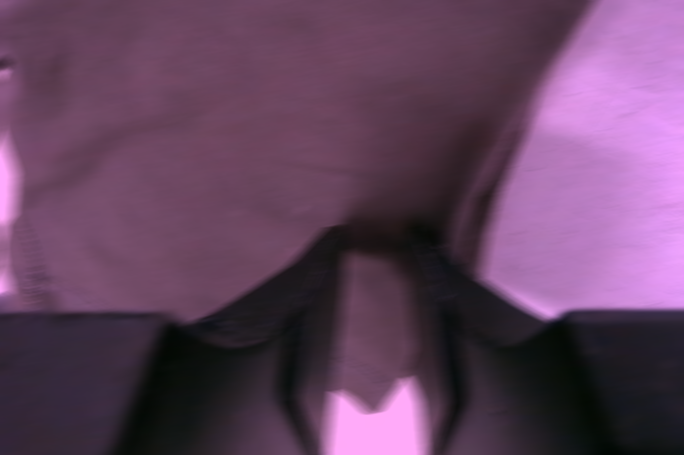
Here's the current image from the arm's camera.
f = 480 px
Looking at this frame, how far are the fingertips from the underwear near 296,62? 2.2 in
